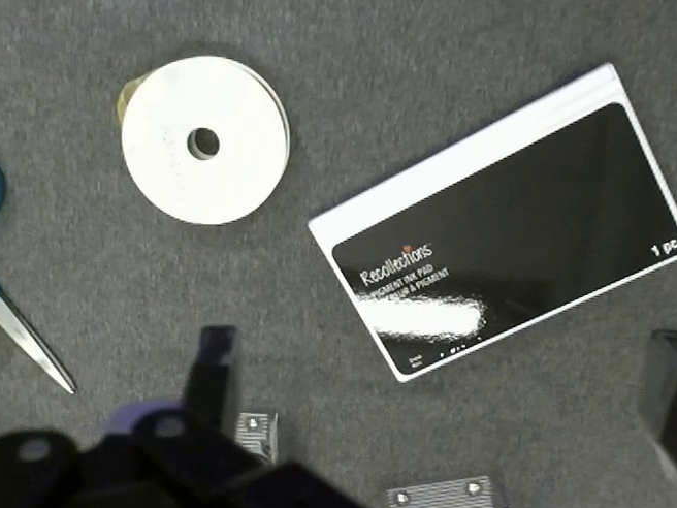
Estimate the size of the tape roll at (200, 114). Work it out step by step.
Actual size ≈ 9.9 cm
Edges: (181, 59), (231, 220)
Size in pixels = sqrt((231 - 181)^2 + (220 - 59)^2) = 169 px
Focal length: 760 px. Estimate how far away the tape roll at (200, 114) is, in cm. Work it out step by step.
Depth = focal length * actual size / size in pixels = 760 * 9.9 / 169 = 44.5 cm
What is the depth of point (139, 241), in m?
0.50
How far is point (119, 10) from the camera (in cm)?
45.1
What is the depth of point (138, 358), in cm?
53.1
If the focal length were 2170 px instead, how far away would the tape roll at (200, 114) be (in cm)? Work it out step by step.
Depth = focal length * actual size / size in pixels = 2170 * 9.9 / 169 = 127.1 cm
